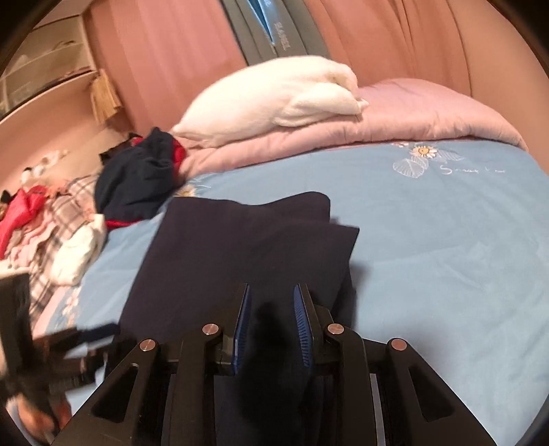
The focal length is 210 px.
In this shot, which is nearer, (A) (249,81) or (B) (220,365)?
(B) (220,365)

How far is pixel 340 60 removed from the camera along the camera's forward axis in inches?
27.51

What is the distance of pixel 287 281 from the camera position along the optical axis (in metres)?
0.148

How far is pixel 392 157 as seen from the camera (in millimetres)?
336

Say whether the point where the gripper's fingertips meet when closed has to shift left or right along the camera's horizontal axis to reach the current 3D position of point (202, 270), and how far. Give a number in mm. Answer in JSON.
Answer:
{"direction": "left", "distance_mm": 69}

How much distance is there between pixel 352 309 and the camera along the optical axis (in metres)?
0.173

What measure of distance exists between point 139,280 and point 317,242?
21.3 centimetres

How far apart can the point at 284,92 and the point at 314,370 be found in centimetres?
48.4

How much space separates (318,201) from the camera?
23.3 centimetres

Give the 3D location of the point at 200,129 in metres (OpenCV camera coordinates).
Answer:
(-0.198, -0.290, 0.502)

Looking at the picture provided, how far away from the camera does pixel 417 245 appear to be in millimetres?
192

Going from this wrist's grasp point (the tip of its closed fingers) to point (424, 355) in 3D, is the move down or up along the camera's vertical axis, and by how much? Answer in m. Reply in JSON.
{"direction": "down", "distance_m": 0.058}

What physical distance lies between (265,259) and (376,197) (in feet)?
0.647

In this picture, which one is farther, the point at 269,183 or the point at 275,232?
the point at 269,183

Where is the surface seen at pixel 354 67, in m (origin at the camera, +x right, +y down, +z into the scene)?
(0.378, -0.794, 0.703)

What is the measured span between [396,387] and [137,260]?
0.468 metres

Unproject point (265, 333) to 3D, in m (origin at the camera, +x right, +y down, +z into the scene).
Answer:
(-0.005, 0.062, 0.127)

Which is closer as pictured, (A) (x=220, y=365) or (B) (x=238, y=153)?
(A) (x=220, y=365)

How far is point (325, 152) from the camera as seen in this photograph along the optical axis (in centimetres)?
42.8

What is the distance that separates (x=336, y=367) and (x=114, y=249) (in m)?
0.596

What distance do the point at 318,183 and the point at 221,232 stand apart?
0.201 meters

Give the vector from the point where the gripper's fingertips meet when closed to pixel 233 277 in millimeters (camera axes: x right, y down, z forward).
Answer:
(-34, -3, 42)

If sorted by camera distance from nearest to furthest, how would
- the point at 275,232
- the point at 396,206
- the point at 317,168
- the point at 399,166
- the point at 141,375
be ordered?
the point at 141,375
the point at 275,232
the point at 396,206
the point at 399,166
the point at 317,168

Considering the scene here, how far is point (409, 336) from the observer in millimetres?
135

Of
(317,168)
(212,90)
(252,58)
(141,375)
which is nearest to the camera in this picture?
(141,375)

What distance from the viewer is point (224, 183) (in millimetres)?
469

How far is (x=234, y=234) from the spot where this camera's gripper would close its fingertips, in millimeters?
94
